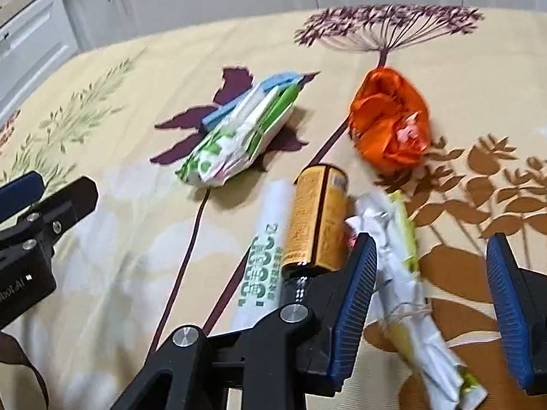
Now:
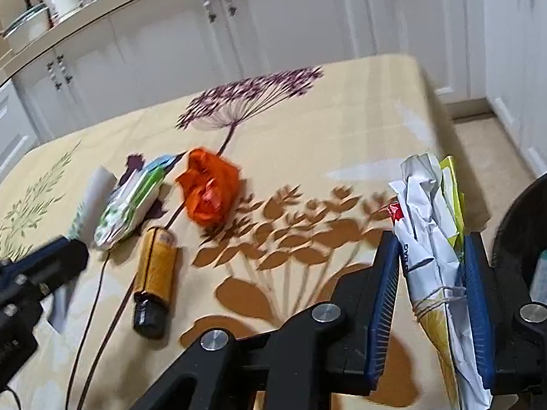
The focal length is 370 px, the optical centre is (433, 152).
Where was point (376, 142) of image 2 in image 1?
out of view
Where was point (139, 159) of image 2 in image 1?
[244, 73]
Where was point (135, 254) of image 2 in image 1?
[260, 197]
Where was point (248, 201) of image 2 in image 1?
[440, 146]
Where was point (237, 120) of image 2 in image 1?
[388, 47]
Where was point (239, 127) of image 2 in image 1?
[393, 55]
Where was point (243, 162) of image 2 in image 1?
hidden
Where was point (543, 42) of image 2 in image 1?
out of view
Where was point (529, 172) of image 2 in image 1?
out of view
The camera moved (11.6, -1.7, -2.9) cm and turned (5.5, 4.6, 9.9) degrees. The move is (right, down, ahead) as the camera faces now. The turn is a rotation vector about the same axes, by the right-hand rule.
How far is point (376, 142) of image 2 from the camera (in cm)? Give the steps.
In image 1: out of view, so can't triangulate
Estimated depth ≈ 26.6 cm
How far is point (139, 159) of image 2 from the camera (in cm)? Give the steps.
In image 1: (244, 73)
Lens distortion: too large to triangulate
Estimated depth ≈ 28.9 cm
